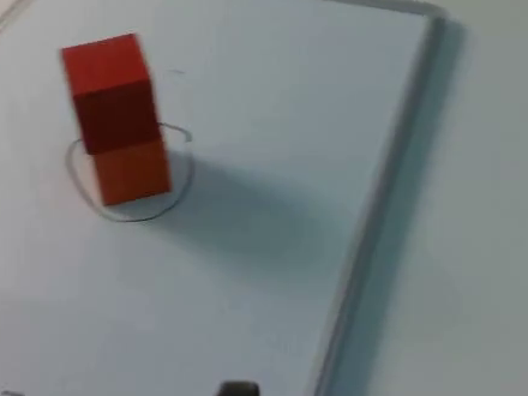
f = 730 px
Set the gripper width for the resting cube at [106, 71]: how wide is it, in mm?
=> ~47 mm
Tell me the actual length of the resting cube at [106, 71]. (Unit: mm)
=> ~106 mm
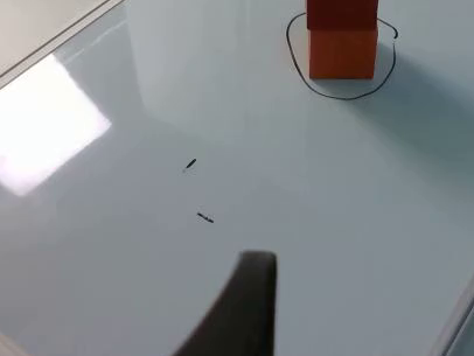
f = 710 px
Set the gripper width for the orange cube at [341, 54]: how wide is it, in mm?
=> ~48 mm
